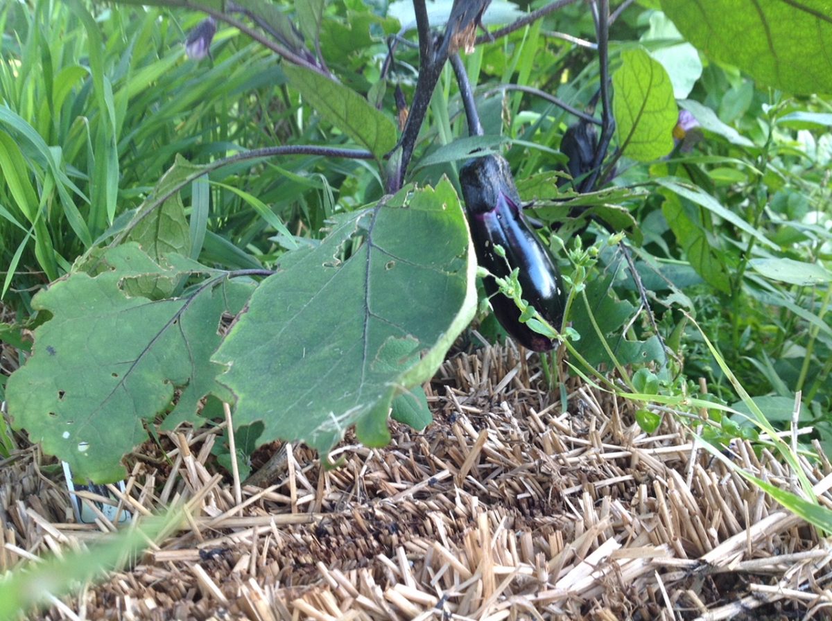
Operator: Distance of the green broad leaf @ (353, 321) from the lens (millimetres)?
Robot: The green broad leaf @ (353, 321) is at a depth of 599 millimeters.
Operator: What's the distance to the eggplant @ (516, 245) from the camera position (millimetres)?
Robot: The camera sees the eggplant @ (516, 245) at a depth of 720 millimeters.
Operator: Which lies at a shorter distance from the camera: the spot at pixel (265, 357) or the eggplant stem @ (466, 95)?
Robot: In the depth comparison of the spot at pixel (265, 357) and the eggplant stem @ (466, 95), the closer one is the spot at pixel (265, 357).
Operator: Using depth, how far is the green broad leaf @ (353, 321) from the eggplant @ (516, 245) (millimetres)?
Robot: The real-world distance between the green broad leaf @ (353, 321) and the eggplant @ (516, 245) is approximately 171 millimeters.
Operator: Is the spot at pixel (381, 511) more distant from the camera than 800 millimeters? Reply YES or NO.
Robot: NO.
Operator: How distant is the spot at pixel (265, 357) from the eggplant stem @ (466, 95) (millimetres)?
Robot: The estimated distance from the spot at pixel (265, 357) to the eggplant stem @ (466, 95) is 268 millimeters.
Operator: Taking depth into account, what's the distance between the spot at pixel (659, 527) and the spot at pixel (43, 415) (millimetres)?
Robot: The distance of the spot at pixel (659, 527) from the spot at pixel (43, 415) is about 385 millimeters.
